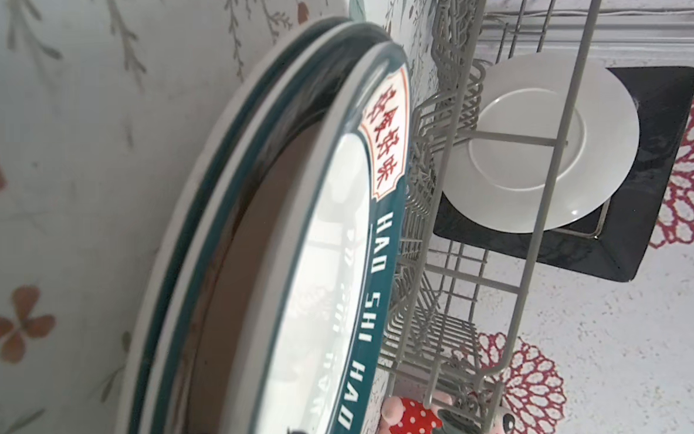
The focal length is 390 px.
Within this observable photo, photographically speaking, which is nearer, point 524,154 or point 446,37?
point 446,37

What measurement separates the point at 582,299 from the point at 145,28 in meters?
0.73

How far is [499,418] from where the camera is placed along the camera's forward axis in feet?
2.12

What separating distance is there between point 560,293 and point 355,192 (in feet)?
2.00

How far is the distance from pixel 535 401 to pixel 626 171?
1.268ft

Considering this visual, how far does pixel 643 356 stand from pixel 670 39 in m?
0.41

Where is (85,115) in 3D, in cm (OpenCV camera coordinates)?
(-4.1, -1.5, 5.5)

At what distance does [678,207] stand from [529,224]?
1.056 feet

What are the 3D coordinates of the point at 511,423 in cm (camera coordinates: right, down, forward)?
(23.7, 29.4, 65.7)

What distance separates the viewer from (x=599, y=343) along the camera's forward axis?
663 millimetres

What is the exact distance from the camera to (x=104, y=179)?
0.06 m

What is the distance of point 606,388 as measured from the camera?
0.66 metres

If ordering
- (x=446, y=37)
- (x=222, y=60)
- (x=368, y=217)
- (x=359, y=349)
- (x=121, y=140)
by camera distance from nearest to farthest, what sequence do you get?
(x=121, y=140), (x=222, y=60), (x=368, y=217), (x=359, y=349), (x=446, y=37)

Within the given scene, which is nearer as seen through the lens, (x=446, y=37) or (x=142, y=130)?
(x=142, y=130)

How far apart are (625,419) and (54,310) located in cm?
77.6

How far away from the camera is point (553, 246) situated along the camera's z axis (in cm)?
48.0

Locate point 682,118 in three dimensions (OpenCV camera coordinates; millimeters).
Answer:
(315, -88, 469)

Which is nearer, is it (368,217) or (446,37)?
(368,217)

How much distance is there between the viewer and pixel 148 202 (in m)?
0.07

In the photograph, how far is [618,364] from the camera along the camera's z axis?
2.153ft

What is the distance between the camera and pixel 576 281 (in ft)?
2.21

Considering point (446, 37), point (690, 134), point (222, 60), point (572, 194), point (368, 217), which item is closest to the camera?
point (222, 60)

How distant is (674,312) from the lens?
0.64m
